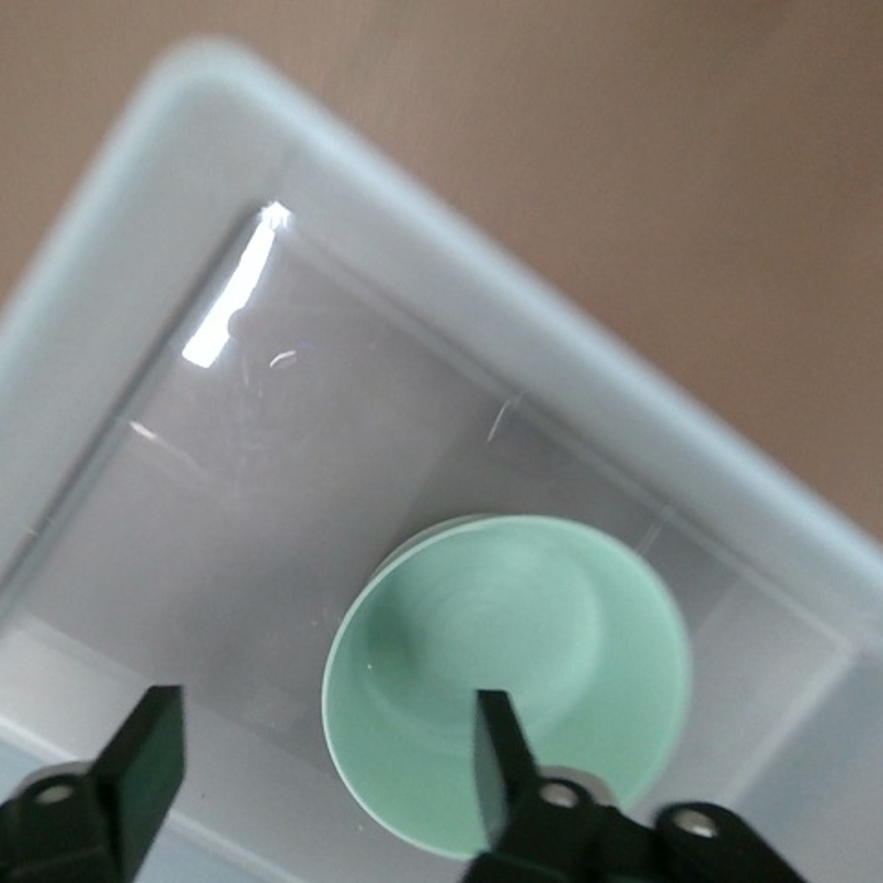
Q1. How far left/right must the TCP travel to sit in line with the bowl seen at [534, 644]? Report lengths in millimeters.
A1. right by 72 millimeters

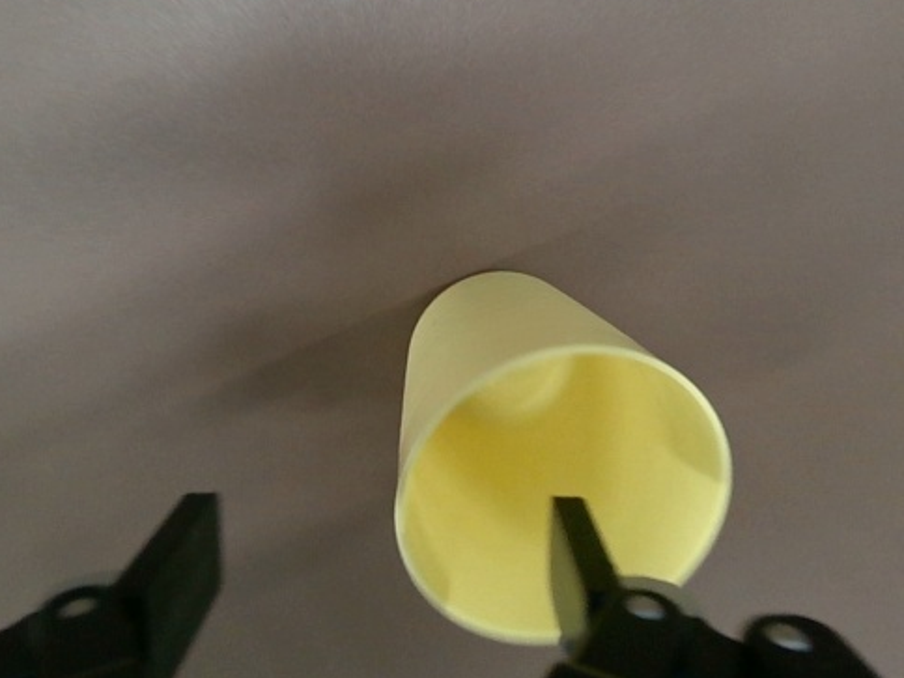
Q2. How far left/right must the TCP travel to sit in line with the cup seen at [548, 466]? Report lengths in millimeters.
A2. right by 46 millimeters

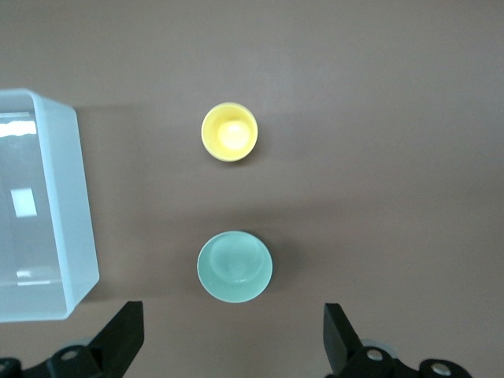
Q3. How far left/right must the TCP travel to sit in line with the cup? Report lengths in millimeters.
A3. left by 30 millimeters

